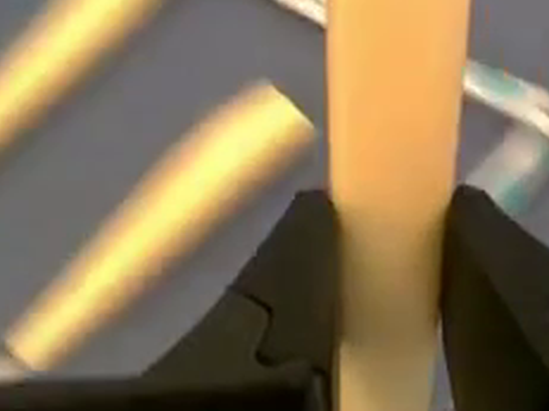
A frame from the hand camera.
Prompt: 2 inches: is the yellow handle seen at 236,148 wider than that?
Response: No.

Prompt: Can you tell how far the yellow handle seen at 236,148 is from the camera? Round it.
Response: 9 inches.

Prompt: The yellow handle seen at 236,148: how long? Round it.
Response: 4 inches.

